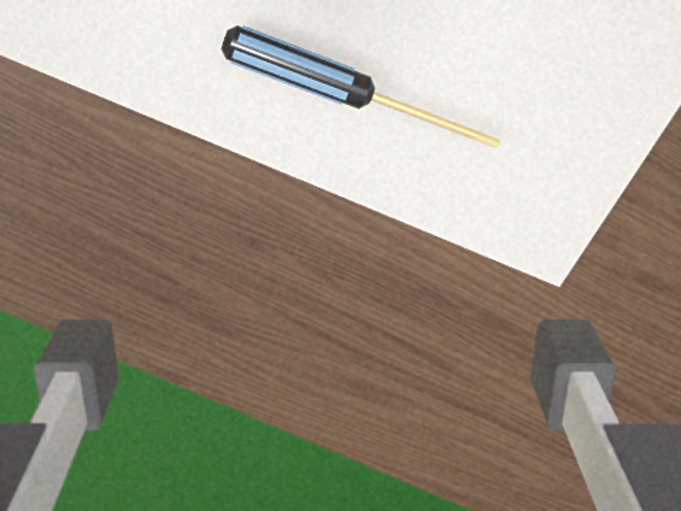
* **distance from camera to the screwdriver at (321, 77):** 307 mm
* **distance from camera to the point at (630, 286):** 372 mm
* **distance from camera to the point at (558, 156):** 341 mm
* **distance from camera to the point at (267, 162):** 336 mm
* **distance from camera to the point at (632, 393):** 400 mm
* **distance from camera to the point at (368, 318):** 373 mm
